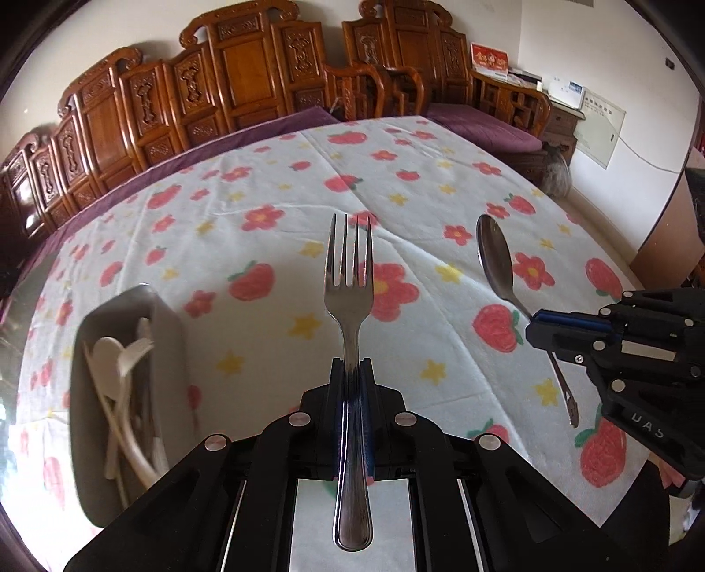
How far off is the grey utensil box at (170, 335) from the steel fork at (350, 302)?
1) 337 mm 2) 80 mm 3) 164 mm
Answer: 3
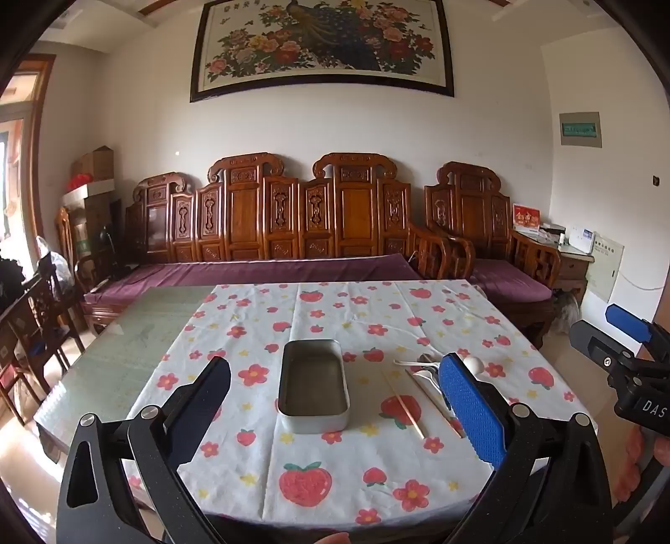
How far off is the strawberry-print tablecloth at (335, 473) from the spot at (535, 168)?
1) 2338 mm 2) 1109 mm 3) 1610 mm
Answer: 1
